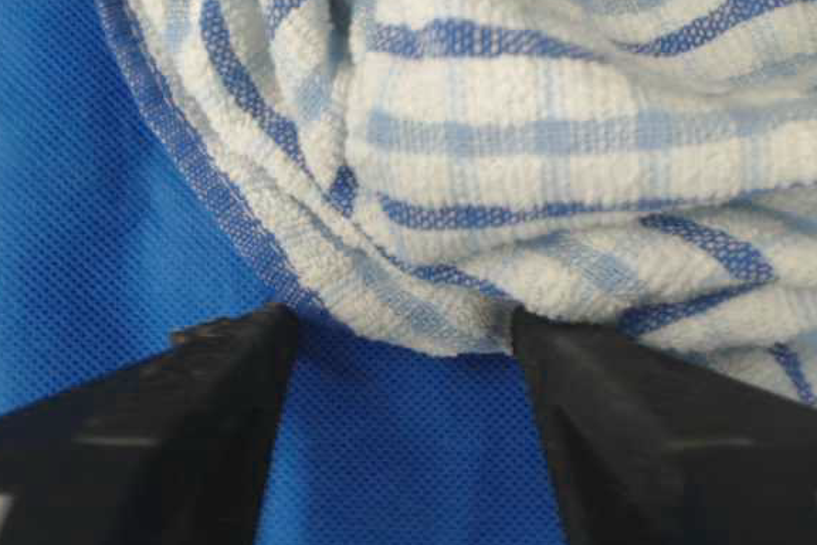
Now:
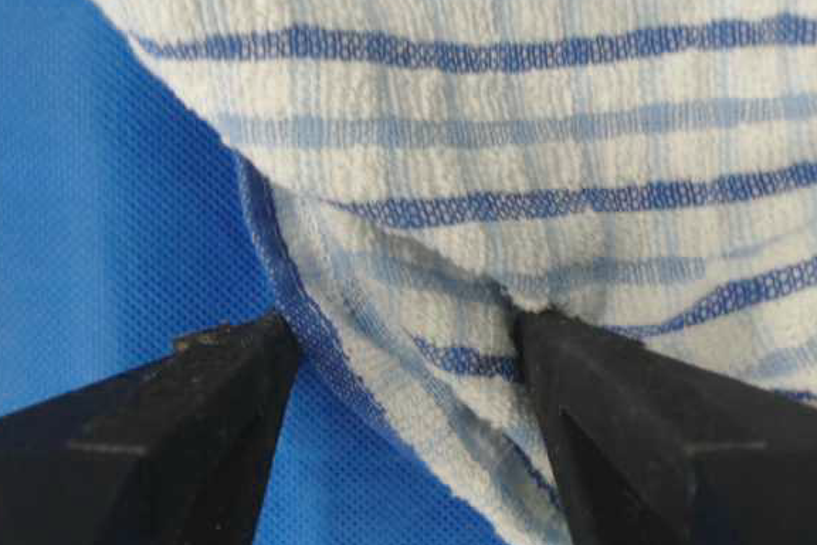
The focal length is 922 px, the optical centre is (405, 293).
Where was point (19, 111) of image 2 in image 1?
out of view
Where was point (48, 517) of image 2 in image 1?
on the gripper
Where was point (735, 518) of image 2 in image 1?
on the gripper
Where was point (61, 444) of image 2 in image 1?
on the gripper
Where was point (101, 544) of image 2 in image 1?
on the gripper
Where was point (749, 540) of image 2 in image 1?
on the gripper
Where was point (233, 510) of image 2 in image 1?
on the gripper
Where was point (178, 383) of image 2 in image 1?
on the gripper
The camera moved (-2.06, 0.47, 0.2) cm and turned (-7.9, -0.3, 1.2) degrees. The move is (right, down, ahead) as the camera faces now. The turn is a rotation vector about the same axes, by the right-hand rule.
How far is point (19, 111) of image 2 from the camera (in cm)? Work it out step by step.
In image 1: out of view, so can't triangulate
Depth ≈ 16.7 cm
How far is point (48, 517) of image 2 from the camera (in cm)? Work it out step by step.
In image 1: it moves with the camera, so can't triangulate
Depth ≈ 7.7 cm
